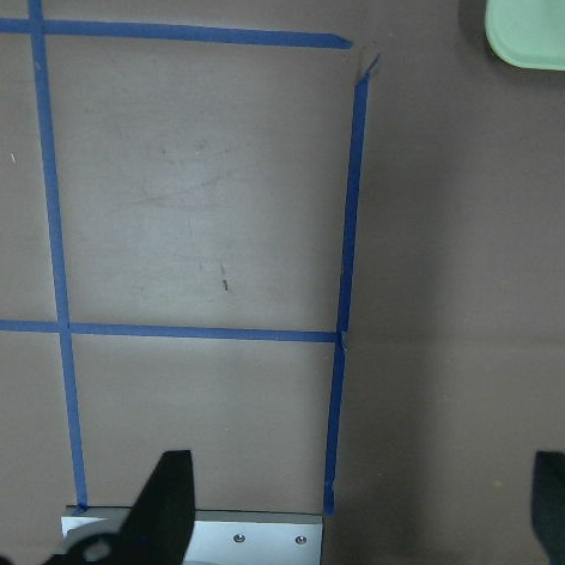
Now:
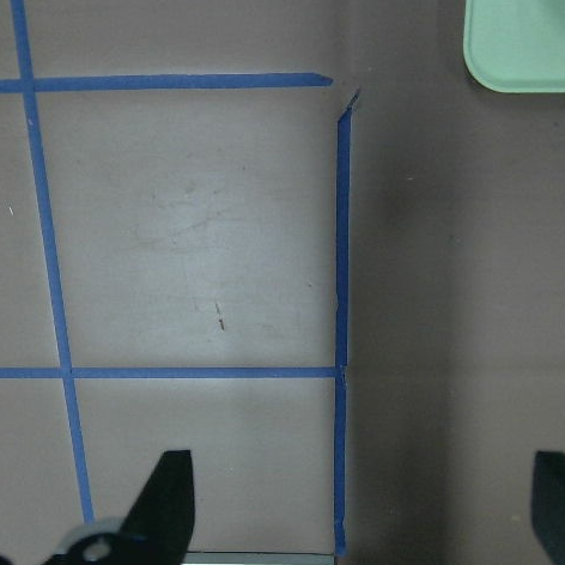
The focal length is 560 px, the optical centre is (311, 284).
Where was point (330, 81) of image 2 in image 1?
[350, 45]
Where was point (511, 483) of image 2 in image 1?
[496, 449]
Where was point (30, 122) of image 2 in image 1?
[37, 66]
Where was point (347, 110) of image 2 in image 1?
[366, 75]
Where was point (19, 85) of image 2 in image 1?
[28, 25]
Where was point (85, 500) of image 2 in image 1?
[76, 456]
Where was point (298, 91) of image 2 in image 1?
[318, 52]
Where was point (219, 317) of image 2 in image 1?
[223, 278]
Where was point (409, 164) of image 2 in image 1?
[423, 134]
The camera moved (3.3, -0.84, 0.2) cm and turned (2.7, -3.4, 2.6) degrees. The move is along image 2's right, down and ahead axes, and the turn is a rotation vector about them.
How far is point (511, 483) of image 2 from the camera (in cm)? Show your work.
Same point in image 1: (496, 449)
Lens distortion: small
Corrected for the turn = (496, 449) rotated by (-2.7, 3.4, -2.6) degrees = (545, 472)
Disparity in x = 545 - 511 = 34 px
Pixels from centre = 545 - 311 = 234 px
Depth = (focal length · move right - pixels from centre · move ahead) / disparity = (560 · 3.3 - 234 · 0.2) / 34 = (1848 - 46.8) / 34 = 1801.2 / 34 = 53.0 cm
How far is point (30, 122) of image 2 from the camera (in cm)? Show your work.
Same point in image 1: (37, 66)
Lens distortion: small
Corrected for the turn = (37, 66) rotated by (-2.7, 3.4, -2.6) degrees = (73, 112)
Disparity in x = 73 - 30 = 43 px
Pixels from centre = 73 - 311 = -238 px
Depth = (focal length · move right - pixels from centre · move ahead) / disparity = (560 · 3.3 - (-238) · 0.2) / 43 = (1848 - (-47.6)) / 43 = 1895.6 / 43 = 44.1 cm
